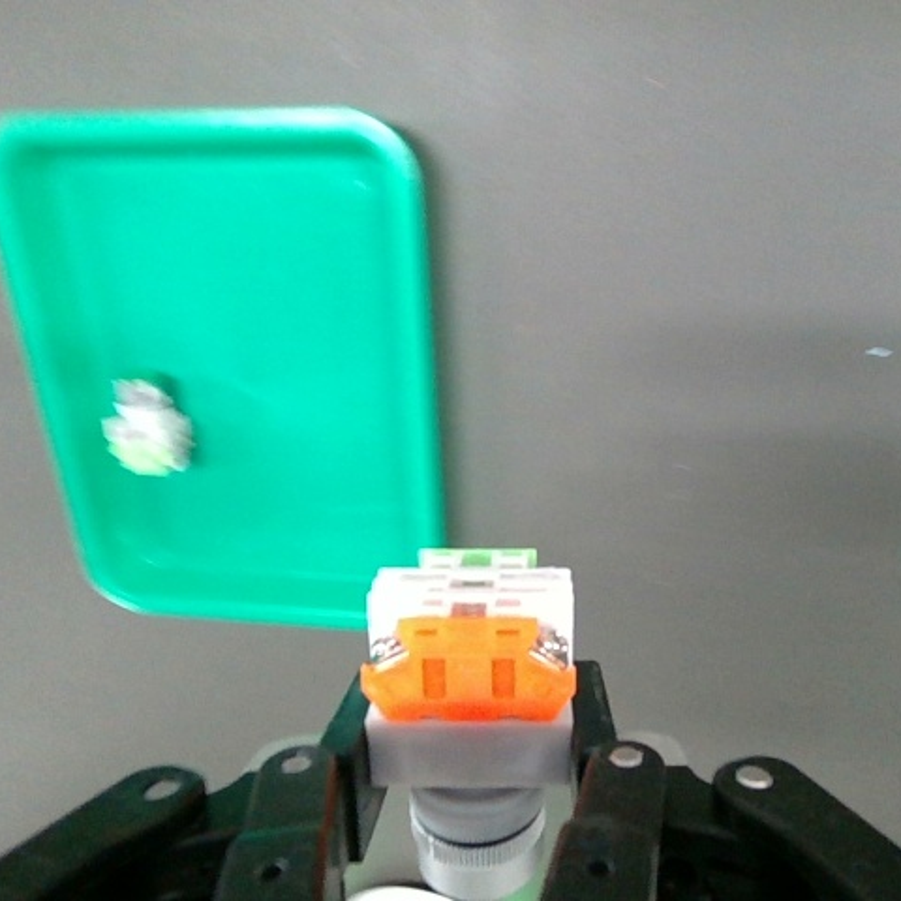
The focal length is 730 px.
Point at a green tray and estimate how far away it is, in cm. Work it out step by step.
Pixel: (228, 258)
Edge pixels: (193, 111), (227, 618)
Size in the image = sqrt((227 - 193)^2 + (618 - 111)^2) = 508 px
Real size: about 33.1 cm
Depth = focal length * real size / size in the image = 730 * 33.1 / 508 = 47.6 cm
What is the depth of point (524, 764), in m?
0.130
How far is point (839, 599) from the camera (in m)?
0.482
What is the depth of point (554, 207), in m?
0.413
